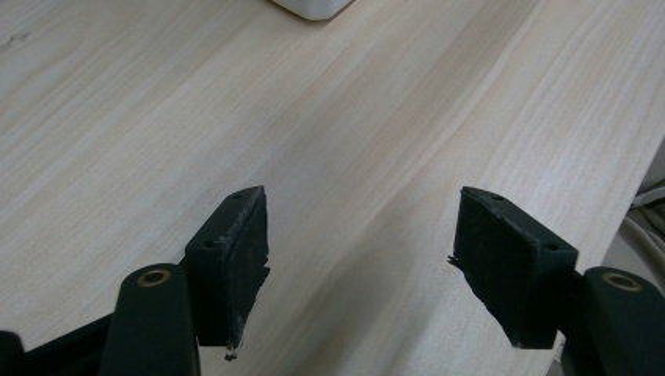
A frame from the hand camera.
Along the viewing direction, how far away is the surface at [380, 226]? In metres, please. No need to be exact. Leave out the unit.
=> 0.14
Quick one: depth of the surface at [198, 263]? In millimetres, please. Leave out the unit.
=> 67
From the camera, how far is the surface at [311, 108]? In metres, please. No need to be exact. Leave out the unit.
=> 0.15
